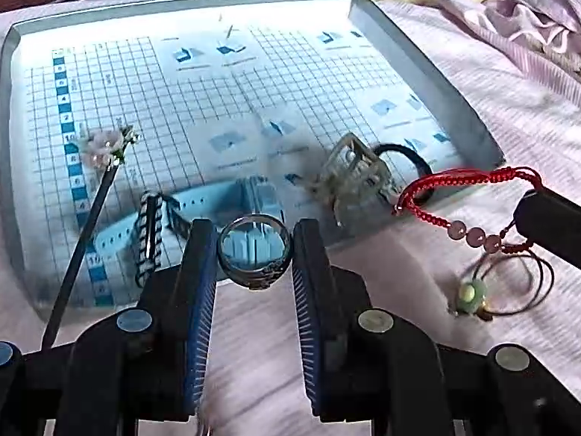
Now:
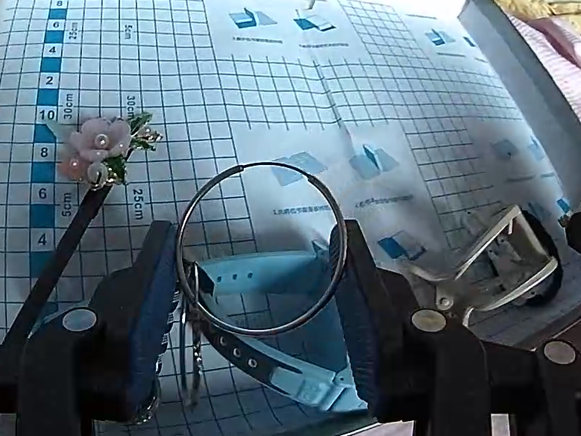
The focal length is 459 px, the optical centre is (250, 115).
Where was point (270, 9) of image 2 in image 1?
[199, 44]
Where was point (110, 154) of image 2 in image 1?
[113, 149]
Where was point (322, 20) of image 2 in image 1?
[236, 44]
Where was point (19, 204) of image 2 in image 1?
[64, 190]
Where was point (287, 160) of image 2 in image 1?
[220, 137]
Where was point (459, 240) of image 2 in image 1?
[344, 169]
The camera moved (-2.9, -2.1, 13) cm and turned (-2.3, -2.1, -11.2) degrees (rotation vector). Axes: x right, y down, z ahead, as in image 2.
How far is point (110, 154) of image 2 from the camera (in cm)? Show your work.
Match in image 1: (113, 149)
Lens distortion: too large to triangulate
Depth by eye ≈ 16.3 cm
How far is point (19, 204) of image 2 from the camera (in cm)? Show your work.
Match in image 1: (64, 190)
Lens distortion: too large to triangulate
Depth by eye ≈ 16.0 cm
